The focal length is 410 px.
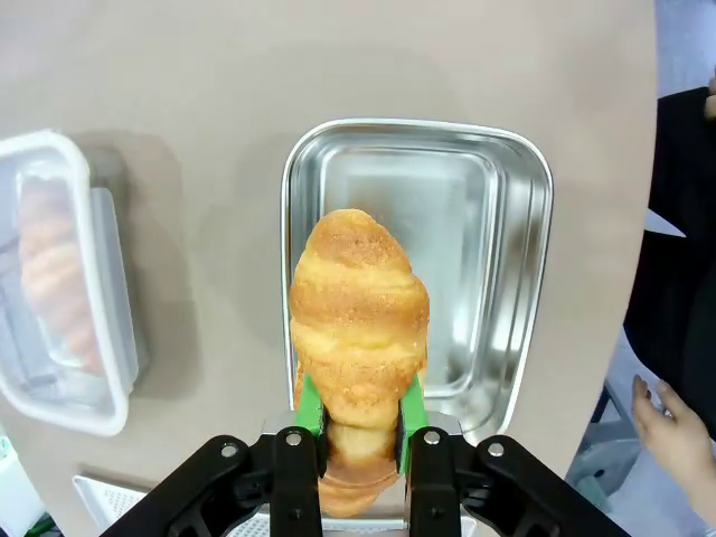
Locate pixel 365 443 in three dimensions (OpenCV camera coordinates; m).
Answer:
(0.002, 0.052, 0.119)

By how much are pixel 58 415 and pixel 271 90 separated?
0.855ft

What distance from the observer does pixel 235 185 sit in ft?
0.753

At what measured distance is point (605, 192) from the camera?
228 millimetres

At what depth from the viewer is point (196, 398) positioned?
27.9 cm

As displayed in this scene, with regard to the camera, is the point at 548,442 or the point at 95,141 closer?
the point at 95,141

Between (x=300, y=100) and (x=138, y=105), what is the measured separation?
0.346ft

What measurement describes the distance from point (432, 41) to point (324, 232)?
15.7cm

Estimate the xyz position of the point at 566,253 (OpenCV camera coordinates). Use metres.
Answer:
(0.136, -0.015, 0.242)

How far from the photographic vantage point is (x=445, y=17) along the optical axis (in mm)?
197

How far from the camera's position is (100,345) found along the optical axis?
19.5 centimetres

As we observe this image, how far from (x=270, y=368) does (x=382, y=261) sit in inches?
7.14

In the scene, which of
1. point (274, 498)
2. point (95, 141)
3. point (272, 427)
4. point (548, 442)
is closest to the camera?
point (274, 498)

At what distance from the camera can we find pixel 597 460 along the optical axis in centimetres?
91.0

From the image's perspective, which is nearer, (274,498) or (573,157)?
(274,498)

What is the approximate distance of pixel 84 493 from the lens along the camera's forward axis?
319 mm

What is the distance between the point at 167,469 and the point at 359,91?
13.37 inches

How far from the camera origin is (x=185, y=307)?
25.5 cm

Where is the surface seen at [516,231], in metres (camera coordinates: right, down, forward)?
(0.087, -0.025, 0.212)

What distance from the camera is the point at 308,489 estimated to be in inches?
3.16

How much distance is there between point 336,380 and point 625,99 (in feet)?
0.827

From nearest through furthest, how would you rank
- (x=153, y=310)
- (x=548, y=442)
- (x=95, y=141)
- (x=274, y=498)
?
(x=274, y=498), (x=95, y=141), (x=153, y=310), (x=548, y=442)

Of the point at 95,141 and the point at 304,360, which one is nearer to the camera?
the point at 304,360
